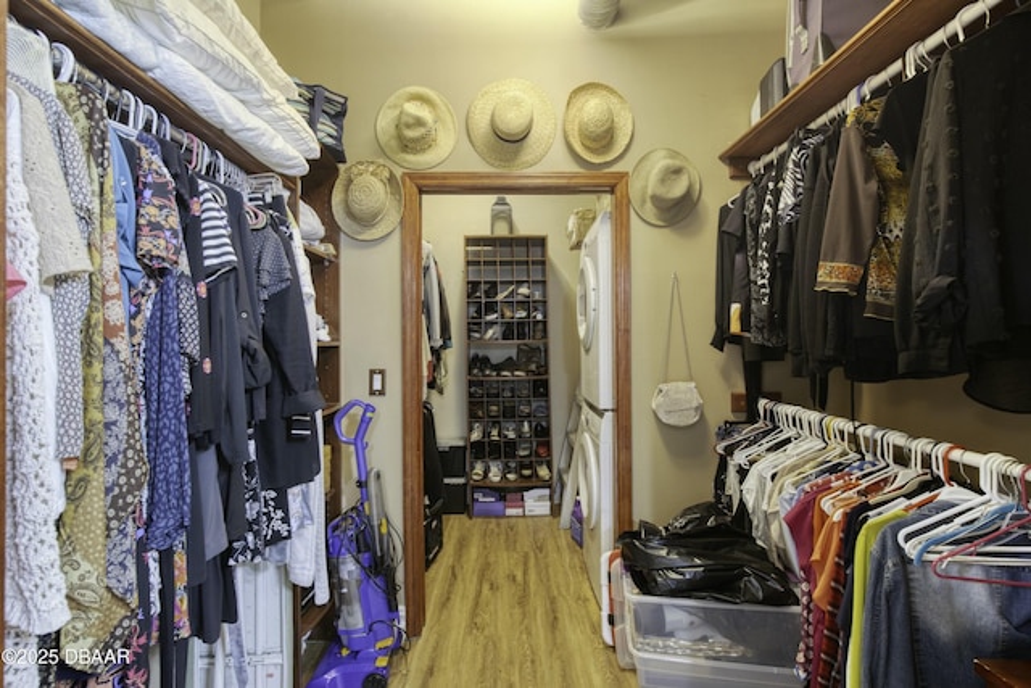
> Looking at this photo, is the black trash bag near (704, 561) or the woven sun hat near (511, 123) farther from where the picture was taken?
The woven sun hat
> closer one? the white plastic hanger near (957, 511) / the shoe cubby organizer near (508, 374)
The white plastic hanger
> The handbag on wall near (677, 392) is how far from the camera? Round it.
Around 8 ft
